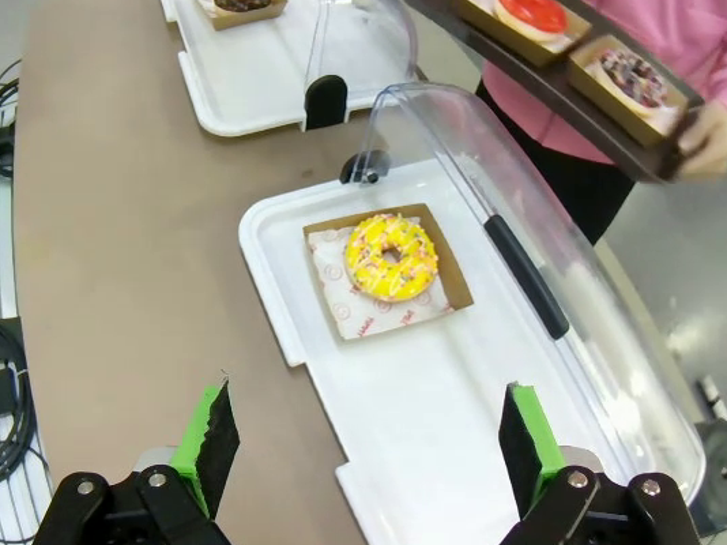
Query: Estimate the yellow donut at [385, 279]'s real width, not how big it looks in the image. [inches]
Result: 3.6
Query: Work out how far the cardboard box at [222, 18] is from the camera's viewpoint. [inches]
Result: 26.3
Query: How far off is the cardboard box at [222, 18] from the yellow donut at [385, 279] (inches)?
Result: 19.3
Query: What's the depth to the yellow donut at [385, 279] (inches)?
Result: 18.9
